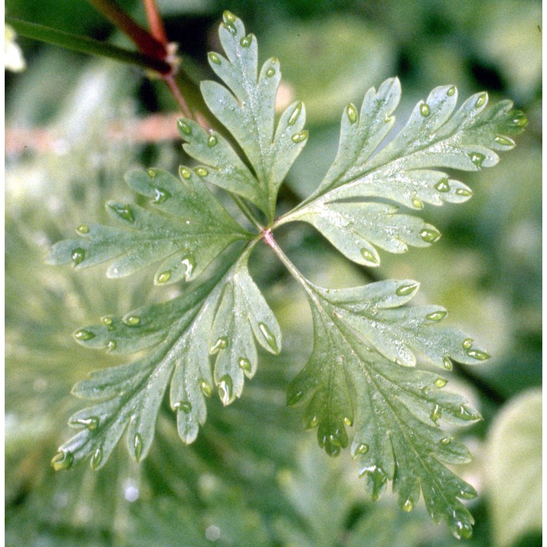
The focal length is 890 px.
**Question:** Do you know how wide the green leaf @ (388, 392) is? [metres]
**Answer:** 0.024 m

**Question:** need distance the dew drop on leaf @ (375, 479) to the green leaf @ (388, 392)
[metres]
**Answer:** 0.011 m

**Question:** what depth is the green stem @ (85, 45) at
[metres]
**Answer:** 0.114 m

